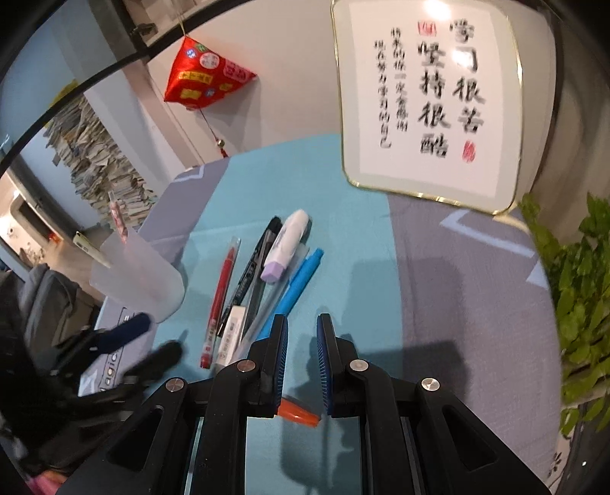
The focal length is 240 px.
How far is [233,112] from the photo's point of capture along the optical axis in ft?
1.676

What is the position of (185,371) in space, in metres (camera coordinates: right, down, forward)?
(-0.113, 0.107, 0.186)

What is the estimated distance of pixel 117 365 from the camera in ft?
0.689

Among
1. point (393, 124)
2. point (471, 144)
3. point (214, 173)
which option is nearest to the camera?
point (471, 144)

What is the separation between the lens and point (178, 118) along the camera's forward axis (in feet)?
1.740

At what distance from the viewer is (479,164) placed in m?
0.164

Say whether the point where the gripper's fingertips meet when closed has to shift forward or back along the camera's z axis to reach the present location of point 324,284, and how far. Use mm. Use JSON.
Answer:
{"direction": "forward", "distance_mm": 71}

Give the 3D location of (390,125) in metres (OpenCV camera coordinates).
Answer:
(0.087, -0.134, 0.195)

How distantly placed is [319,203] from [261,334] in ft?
0.505

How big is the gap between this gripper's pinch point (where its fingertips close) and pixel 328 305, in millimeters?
62

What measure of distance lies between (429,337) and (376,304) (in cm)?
5.0

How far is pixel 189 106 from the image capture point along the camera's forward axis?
1.301ft

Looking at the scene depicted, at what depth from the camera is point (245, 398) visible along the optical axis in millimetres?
66

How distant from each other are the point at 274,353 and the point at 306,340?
0.095m

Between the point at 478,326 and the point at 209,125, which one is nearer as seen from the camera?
the point at 478,326

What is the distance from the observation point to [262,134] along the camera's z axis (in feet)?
1.864

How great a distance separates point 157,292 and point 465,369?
28.3cm

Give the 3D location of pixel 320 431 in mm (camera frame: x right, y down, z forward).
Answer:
(12, 120, 132)

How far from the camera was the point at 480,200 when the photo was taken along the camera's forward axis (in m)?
0.181

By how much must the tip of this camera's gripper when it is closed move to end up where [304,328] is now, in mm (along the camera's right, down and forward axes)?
(0, 19, 53)

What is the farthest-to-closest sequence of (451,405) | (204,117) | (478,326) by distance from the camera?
(204,117) → (478,326) → (451,405)

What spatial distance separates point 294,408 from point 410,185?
0.751 feet

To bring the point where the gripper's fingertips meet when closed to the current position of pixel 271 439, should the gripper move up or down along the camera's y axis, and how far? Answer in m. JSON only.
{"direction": "down", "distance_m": 0.097}

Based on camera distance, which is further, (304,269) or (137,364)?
(304,269)

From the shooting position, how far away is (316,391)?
15.2cm

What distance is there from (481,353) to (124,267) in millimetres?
304
